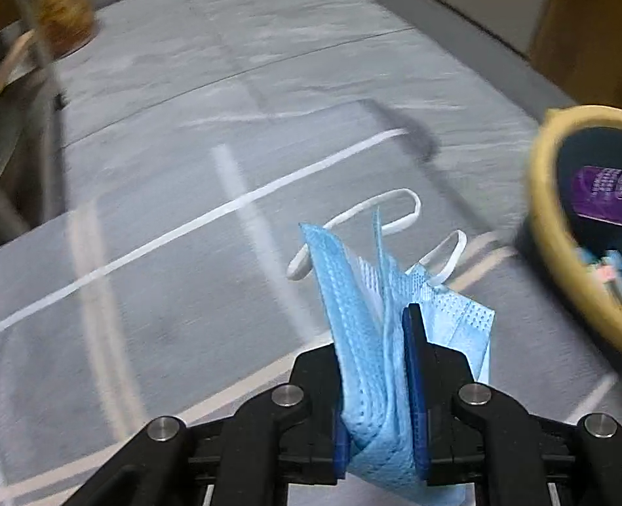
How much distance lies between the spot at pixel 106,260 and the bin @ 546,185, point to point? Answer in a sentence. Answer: My estimate is 31.0cm.
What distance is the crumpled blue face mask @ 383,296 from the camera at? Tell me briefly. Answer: 11.5cm, roughly.
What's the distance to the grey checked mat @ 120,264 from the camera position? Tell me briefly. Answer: About 26.1cm from the camera.
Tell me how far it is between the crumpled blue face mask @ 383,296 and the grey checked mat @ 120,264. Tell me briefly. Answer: approx 21.2cm
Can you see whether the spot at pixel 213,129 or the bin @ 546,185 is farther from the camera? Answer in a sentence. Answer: My answer is the spot at pixel 213,129.
